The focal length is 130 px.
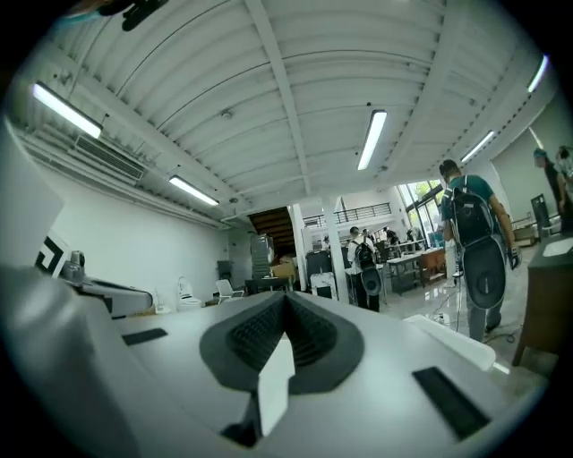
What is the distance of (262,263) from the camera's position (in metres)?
3.399

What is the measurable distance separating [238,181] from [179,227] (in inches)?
79.88

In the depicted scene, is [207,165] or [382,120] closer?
[382,120]

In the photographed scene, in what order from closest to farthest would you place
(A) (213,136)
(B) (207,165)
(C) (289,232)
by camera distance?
1. (A) (213,136)
2. (B) (207,165)
3. (C) (289,232)

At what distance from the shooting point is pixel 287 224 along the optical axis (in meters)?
4.218

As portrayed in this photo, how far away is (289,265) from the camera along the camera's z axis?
296.2 cm

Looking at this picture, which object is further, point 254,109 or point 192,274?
point 192,274

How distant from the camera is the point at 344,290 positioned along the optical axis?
2.571m

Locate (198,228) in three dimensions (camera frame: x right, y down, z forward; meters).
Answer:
(-2.581, 0.100, 3.511)

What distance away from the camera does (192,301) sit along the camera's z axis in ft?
7.779

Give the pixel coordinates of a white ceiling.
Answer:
(268, 80)

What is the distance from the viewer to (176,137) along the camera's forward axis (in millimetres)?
1293

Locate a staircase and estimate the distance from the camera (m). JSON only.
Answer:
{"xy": [274, 224], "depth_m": 4.212}

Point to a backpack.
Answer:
[466,220]

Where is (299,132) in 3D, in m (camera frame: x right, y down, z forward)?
(0.157, -1.152, 1.480)

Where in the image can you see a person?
(500, 213)

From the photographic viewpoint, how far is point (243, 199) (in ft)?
10.758

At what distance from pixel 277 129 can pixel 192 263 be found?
3.616 metres

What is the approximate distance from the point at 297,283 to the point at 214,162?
311.1cm

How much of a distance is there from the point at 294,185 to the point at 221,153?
5.666ft

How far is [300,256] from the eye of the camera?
3.296 m
